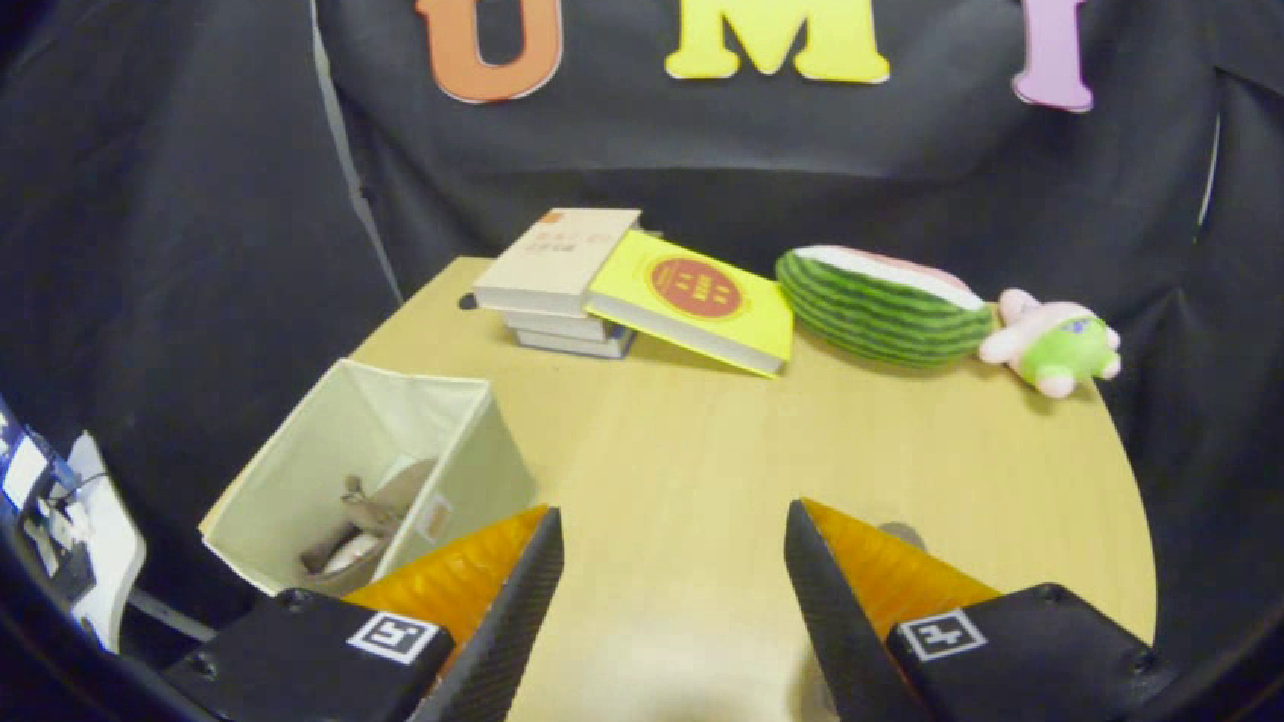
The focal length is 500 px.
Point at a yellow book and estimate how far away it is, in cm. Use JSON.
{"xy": [666, 289], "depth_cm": 66.6}
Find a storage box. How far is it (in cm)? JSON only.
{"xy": [376, 418], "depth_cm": 47.5}
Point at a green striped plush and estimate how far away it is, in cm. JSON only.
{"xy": [903, 324], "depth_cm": 58.5}
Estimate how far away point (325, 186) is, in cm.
92.2
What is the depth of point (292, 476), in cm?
36.0
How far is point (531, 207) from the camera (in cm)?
99.0
